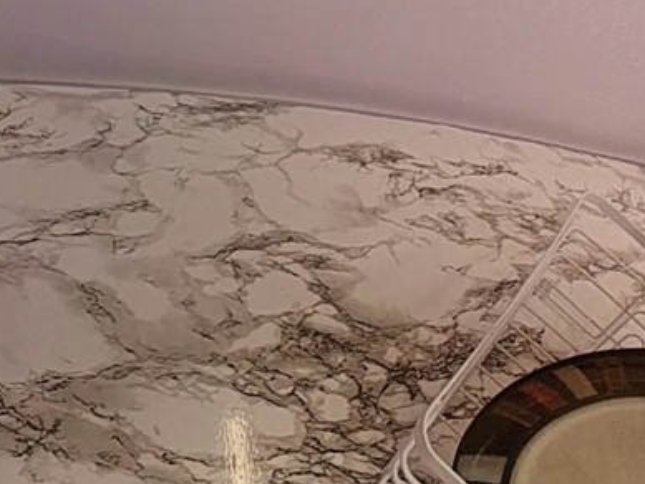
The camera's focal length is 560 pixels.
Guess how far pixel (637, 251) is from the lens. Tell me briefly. From the lens, pixel (637, 251) is about 61.7 centimeters away.
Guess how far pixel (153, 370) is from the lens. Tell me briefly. From the lens, pixel (153, 370) is about 35.2 centimeters away.
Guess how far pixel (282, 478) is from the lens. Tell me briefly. From the lens, pixel (282, 478) is about 33.0 centimeters away.
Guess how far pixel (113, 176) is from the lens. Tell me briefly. From the lens, pixel (113, 176) is about 45.0 centimeters away.
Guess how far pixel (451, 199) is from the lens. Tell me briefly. From the lens, pixel (451, 199) is about 56.1 centimeters away.
